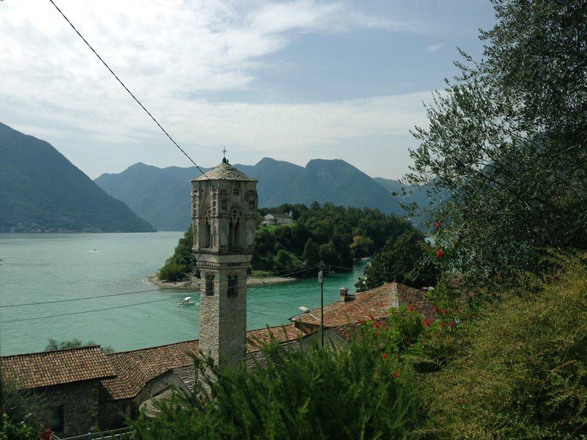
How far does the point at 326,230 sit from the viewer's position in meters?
75.3

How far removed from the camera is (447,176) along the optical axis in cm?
791

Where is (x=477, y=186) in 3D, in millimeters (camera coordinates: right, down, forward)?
(2997, -552, 7629)

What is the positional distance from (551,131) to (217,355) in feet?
33.2

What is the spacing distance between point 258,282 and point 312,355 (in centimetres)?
5380

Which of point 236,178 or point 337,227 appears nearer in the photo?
point 236,178

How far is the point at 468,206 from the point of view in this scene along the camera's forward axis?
7.54 m

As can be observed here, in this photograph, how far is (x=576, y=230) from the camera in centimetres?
650

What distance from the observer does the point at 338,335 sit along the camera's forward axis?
16094 mm

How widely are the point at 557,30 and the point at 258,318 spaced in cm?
3415

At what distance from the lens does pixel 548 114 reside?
24.0ft

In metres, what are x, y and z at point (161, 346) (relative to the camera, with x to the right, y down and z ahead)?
(-5.94, 5.72, 21.14)

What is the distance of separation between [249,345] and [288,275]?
4916 centimetres

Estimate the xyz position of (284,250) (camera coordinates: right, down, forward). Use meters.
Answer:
(-1.30, 4.52, 68.69)

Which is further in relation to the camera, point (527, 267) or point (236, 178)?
point (236, 178)

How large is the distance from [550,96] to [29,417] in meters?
12.6

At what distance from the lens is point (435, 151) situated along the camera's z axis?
8.12m

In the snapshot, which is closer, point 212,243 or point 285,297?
point 212,243

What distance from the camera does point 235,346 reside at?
13914 mm

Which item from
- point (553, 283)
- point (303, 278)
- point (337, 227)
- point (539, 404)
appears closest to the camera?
point (539, 404)

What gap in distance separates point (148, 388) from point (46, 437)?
8.41 metres

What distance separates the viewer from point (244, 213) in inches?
588

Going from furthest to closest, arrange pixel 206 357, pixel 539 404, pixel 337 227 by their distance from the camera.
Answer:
pixel 337 227 > pixel 206 357 > pixel 539 404
